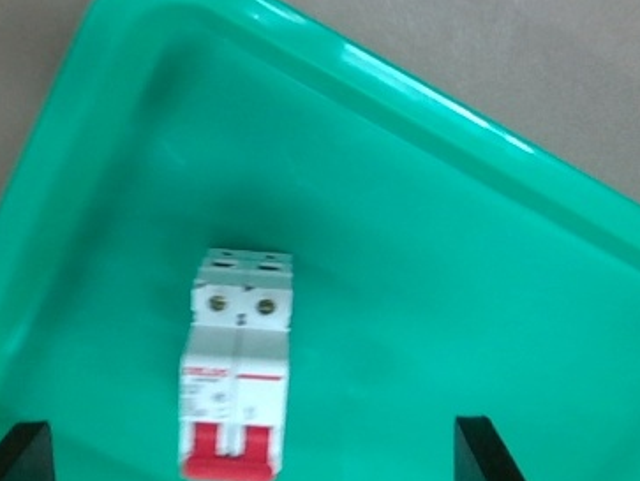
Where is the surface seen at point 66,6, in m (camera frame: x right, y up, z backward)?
(-0.098, 0.090, -0.252)

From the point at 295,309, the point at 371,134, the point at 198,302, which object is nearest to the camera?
the point at 198,302

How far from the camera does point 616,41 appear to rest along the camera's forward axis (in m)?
0.262

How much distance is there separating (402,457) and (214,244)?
0.133m

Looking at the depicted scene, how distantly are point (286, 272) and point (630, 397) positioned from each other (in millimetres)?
169

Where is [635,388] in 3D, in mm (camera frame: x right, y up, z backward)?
(141, -65, -314)

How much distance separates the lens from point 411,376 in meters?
0.309

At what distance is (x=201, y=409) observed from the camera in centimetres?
24.0

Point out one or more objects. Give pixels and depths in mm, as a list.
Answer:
- green tray (524, 288): 296 mm
- breaker (237, 365): 236 mm

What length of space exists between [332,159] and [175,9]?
0.277ft

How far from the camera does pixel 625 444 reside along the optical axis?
32.4cm

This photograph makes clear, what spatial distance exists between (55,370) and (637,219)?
25.0cm

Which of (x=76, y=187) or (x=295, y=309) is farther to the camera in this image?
(x=295, y=309)

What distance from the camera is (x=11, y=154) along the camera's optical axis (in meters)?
0.271

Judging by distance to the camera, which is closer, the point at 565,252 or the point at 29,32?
the point at 29,32

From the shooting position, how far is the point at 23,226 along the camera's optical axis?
0.253 meters

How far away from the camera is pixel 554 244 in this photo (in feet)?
0.949

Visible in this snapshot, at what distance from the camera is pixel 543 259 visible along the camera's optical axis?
29.1 cm
